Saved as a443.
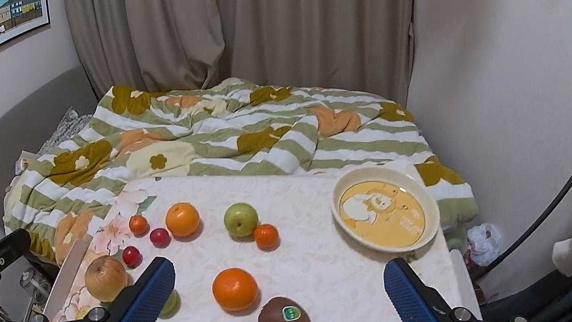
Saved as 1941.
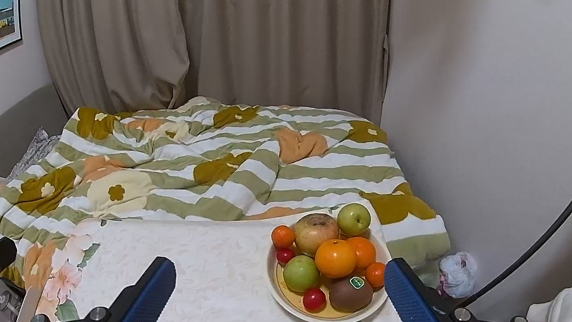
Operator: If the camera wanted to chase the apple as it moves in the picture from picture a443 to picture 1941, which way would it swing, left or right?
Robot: right
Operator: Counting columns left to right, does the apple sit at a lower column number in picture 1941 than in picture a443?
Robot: no
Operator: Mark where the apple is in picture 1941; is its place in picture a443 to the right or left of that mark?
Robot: left
